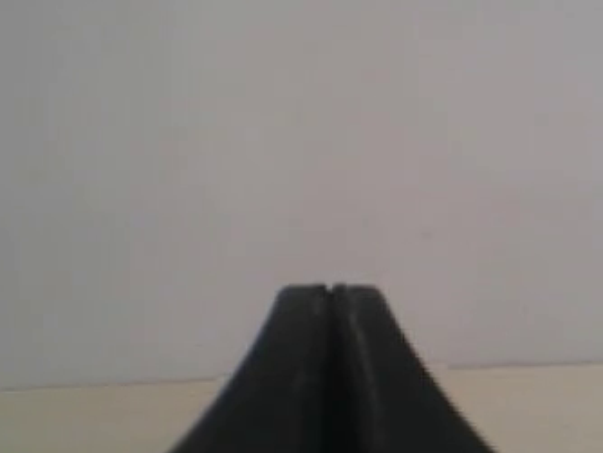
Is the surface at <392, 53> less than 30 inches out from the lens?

yes

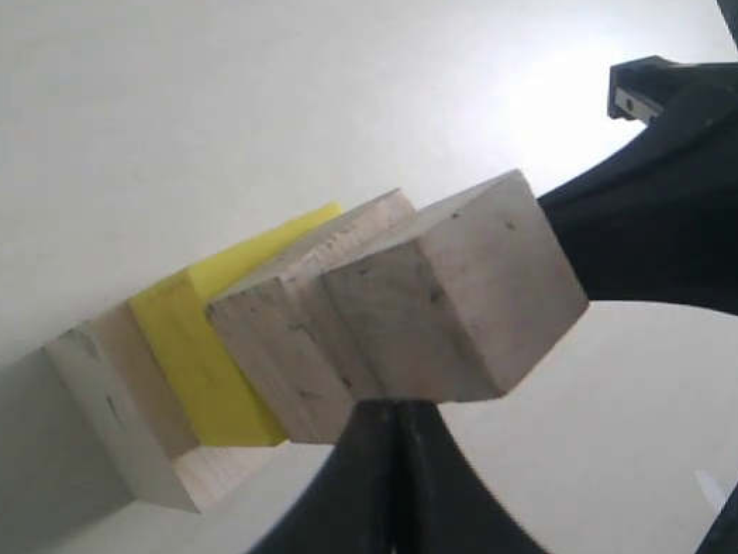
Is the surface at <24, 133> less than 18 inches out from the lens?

yes

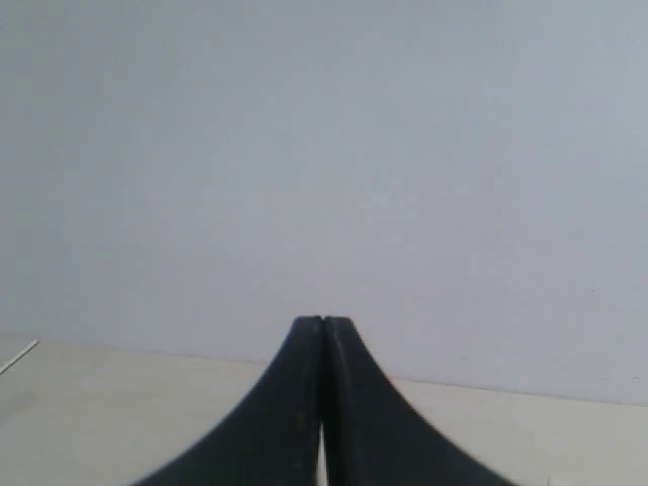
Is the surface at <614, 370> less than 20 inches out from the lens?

no

